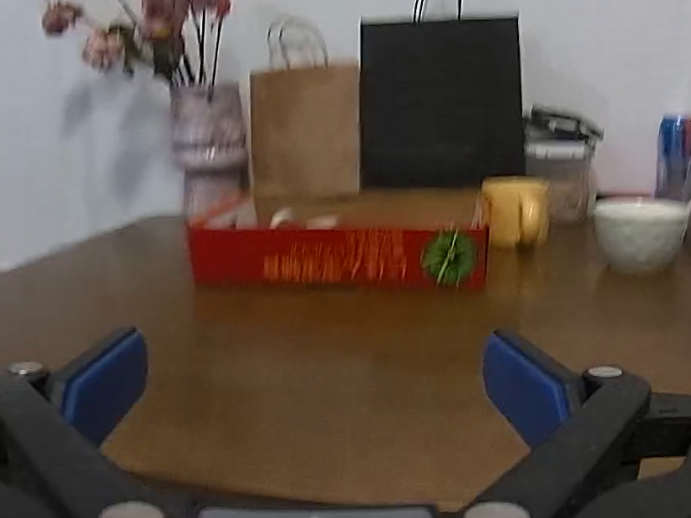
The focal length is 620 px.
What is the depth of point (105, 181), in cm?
127.4
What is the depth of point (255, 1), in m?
1.124
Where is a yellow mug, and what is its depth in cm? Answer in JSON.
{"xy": [517, 200], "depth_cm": 80.5}
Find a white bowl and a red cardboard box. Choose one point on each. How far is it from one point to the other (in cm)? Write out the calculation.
White bowl: at (638, 234), depth ≈ 63.4 cm
Red cardboard box: at (378, 237), depth ≈ 65.0 cm
Offset in the image plane ≈ 29.7 cm
Depth offset = 65.0 - 63.4 = 1.6 cm
Distance = √(offset in the image plane² + depth offset²) = √(29.7² + 1.6²) = 29.7 cm
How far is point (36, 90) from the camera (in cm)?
129.3
